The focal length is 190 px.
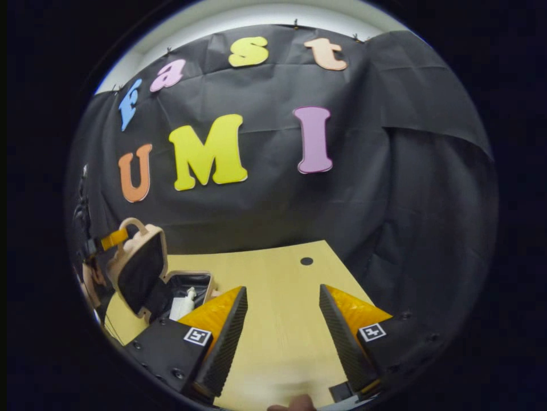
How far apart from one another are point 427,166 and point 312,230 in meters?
0.711

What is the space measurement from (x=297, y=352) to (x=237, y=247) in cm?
64.7

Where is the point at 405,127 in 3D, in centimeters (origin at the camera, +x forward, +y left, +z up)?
(72.3, -68.1, 48.7)

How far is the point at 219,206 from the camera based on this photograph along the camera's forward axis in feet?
2.688

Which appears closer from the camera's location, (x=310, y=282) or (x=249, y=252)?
(x=310, y=282)

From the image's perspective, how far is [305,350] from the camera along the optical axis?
0.341m

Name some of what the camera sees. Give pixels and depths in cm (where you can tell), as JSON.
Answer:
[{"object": "white pump bottle", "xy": [182, 303]}, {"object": "pale wooden table", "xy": [286, 320], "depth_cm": 46.3}, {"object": "small beige suitcase", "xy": [144, 270]}]

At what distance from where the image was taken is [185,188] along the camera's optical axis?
0.792 metres

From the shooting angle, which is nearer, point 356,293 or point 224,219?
point 356,293

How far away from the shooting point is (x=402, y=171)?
0.819 metres

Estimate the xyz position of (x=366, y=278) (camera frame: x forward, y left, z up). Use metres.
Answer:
(1.064, -0.635, -0.542)

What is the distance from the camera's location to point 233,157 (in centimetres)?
75.8

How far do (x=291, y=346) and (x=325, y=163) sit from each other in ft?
2.578

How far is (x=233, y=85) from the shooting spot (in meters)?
0.657

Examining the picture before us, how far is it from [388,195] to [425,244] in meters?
0.378

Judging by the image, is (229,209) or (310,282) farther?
(229,209)

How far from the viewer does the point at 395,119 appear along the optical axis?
0.761 m

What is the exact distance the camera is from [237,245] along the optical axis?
90.0cm
